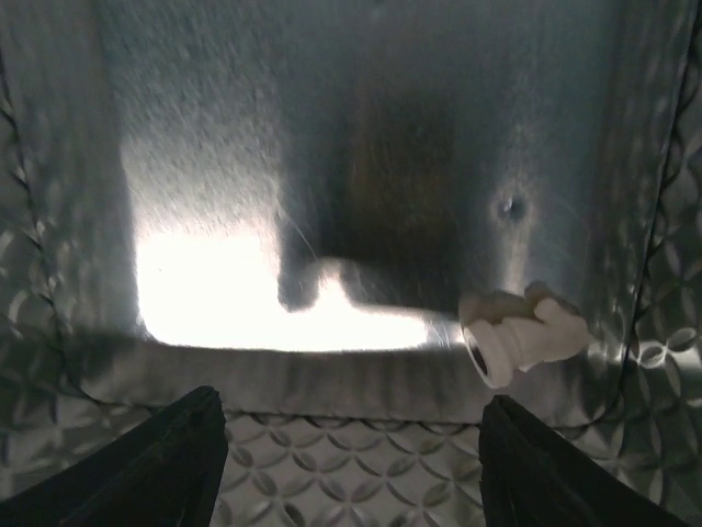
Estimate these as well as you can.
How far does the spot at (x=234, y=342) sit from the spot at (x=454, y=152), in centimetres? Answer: The distance is about 8.5 cm.
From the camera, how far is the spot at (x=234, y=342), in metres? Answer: Around 0.132 m.
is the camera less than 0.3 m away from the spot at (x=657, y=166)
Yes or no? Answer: yes
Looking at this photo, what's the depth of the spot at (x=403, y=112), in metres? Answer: Roughly 0.109 m.
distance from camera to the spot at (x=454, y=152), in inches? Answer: It's about 4.4 in away.
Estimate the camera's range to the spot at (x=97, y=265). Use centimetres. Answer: That's 12.9 cm.
